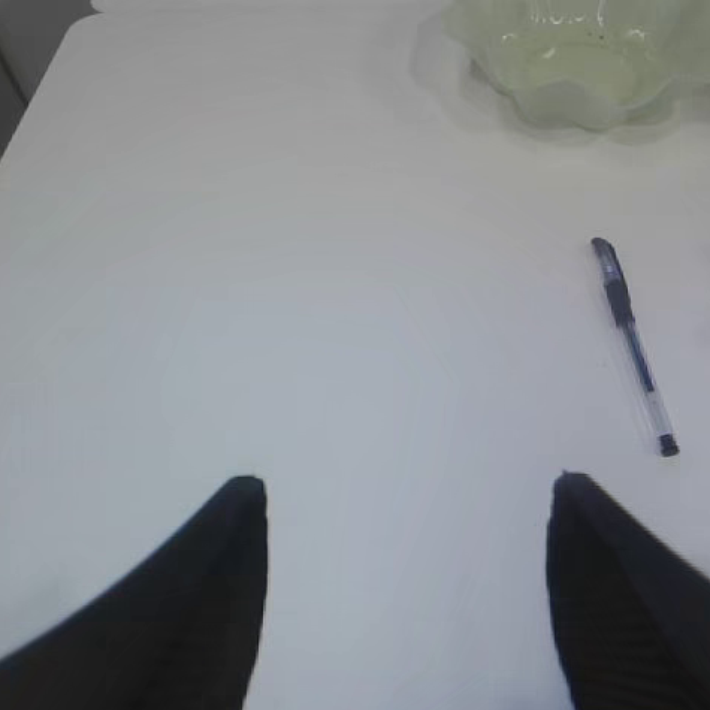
Question: fingertips—the pen at (613, 280) distance? No need to be exact. Reply in plain English.
Answer: The Euclidean distance from the gripper fingertips to the pen at (613, 280) is 354 millimeters.

